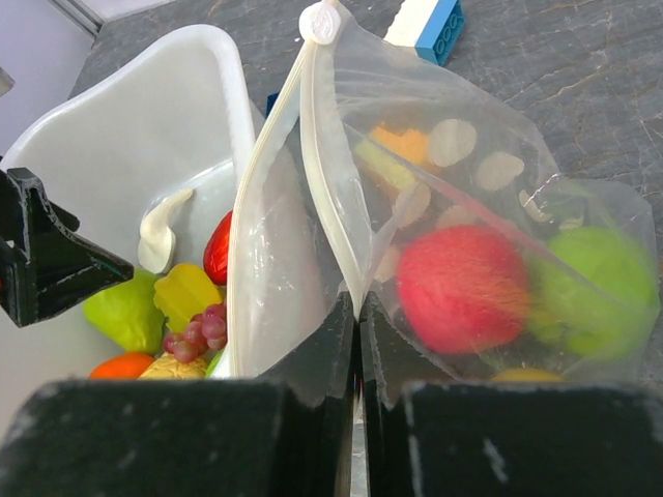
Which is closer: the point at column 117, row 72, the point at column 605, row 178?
point at column 605, row 178

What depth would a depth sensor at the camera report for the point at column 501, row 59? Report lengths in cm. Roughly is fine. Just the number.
41

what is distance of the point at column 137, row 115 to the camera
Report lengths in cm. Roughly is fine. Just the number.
46

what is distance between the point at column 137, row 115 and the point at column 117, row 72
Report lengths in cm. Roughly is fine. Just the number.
4

